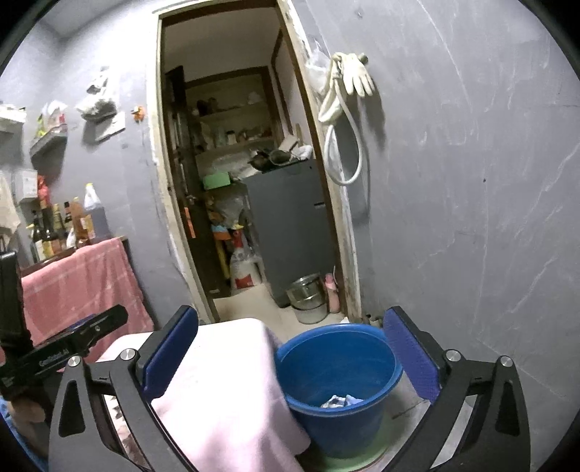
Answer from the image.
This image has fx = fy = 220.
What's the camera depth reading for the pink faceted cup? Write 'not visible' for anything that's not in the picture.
not visible
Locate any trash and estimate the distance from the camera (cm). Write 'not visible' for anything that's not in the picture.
x=341, y=401, 49.6 cm
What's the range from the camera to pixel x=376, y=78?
approx. 58.0 cm
